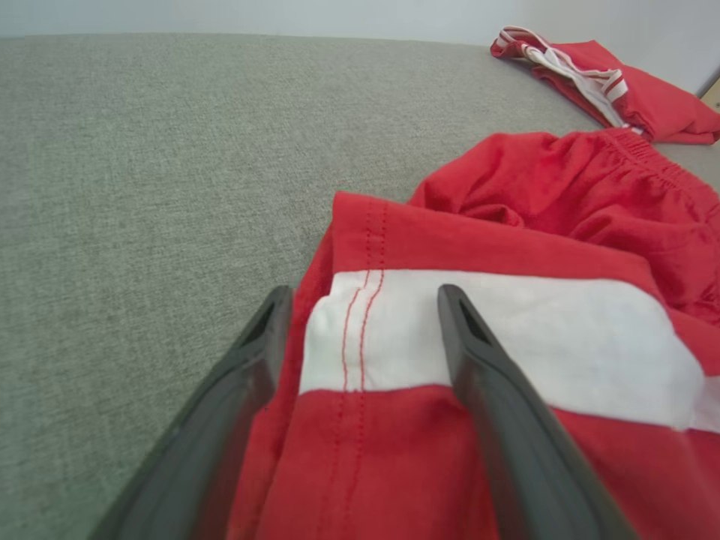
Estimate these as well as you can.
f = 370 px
### What depth would a depth sensor at the camera report for the spot at pixel (x=241, y=354), in m?
0.081

### the depth at the spot at pixel (x=229, y=280), in m?
0.130

### Check if the spot at pixel (x=71, y=517) is closer to camera than the spot at pixel (x=61, y=230). True or false?
True.

